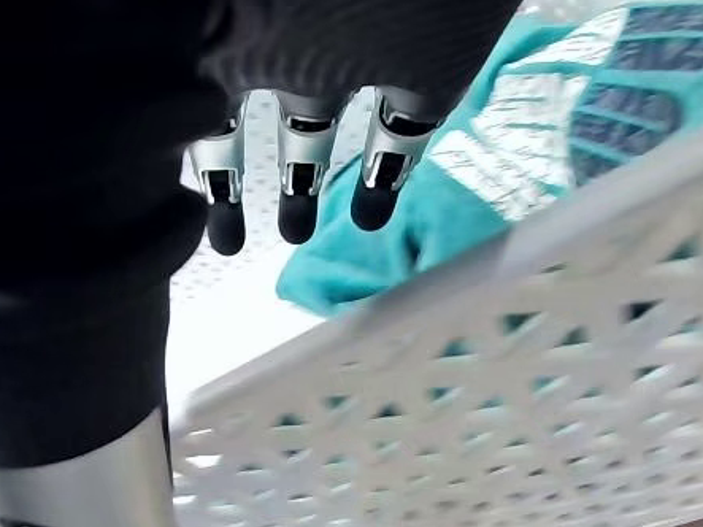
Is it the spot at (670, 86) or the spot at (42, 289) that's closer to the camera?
the spot at (42, 289)
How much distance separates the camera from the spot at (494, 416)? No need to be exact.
4 inches
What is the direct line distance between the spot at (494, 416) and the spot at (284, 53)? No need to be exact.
3 inches
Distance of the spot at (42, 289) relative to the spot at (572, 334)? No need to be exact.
3 inches
